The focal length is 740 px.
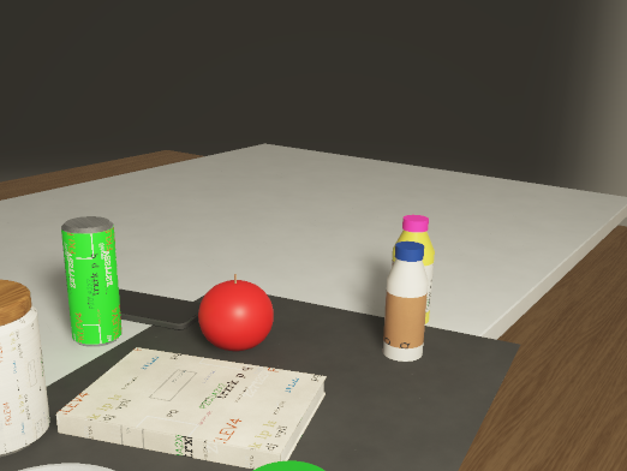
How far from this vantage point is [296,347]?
0.813m

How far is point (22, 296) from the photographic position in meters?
0.600

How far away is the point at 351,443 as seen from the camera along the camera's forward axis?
24.84 inches

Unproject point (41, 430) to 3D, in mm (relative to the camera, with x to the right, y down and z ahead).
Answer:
(-230, 165, 624)

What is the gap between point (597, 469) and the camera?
2.183 m

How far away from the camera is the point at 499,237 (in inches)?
48.73

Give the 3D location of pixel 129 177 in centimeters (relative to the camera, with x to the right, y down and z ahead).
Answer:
(-39.2, -12.3, 160.4)

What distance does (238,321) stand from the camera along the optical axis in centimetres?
76.3

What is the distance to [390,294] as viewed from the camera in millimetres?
774

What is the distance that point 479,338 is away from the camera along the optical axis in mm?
847

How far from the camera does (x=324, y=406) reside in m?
0.691
